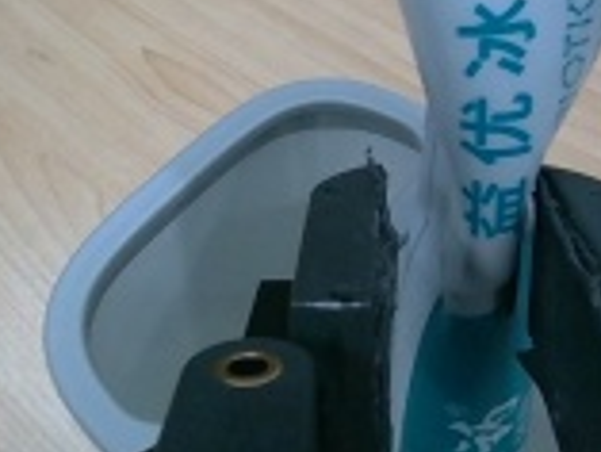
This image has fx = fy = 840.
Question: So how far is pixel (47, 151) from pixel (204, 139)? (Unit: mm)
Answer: 158 millimeters

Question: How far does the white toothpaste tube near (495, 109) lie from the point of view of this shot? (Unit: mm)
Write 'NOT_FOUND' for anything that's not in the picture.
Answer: 74 millimeters

